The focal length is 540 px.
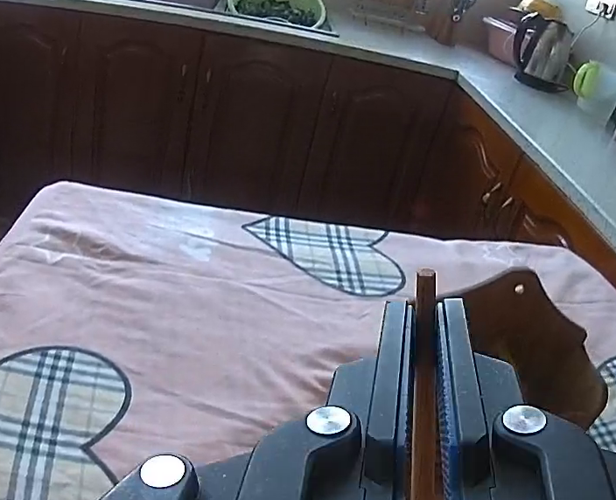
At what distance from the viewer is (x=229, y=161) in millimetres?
1620

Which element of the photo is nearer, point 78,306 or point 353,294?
point 78,306

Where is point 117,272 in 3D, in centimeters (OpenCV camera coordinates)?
(-20.7, 2.9, 57.5)

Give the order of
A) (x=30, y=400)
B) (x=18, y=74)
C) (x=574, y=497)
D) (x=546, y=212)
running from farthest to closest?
1. (x=18, y=74)
2. (x=546, y=212)
3. (x=30, y=400)
4. (x=574, y=497)

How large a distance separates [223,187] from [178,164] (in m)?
0.153

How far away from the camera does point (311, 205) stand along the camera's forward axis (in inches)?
67.86

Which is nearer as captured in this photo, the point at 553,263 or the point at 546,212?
the point at 553,263

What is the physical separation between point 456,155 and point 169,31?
87.6 cm

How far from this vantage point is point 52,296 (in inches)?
20.39

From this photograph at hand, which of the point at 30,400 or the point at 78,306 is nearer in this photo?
the point at 30,400

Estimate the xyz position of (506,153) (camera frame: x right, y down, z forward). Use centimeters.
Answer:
(46.6, -22.4, 123.1)

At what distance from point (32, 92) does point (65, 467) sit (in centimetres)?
136.9

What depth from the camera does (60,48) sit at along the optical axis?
4.499 ft

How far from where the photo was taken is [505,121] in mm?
1221

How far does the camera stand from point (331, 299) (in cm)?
61.5

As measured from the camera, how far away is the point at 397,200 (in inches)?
69.03

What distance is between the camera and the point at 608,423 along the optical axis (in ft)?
1.601

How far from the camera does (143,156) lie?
1581 millimetres

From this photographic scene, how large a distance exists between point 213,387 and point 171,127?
3.946 feet

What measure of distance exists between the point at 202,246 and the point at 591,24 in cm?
178.0

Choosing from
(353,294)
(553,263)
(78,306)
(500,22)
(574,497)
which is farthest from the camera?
(500,22)

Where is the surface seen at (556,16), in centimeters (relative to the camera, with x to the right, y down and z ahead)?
(94.0, -89.0, 182.5)

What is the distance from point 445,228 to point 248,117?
0.649 m
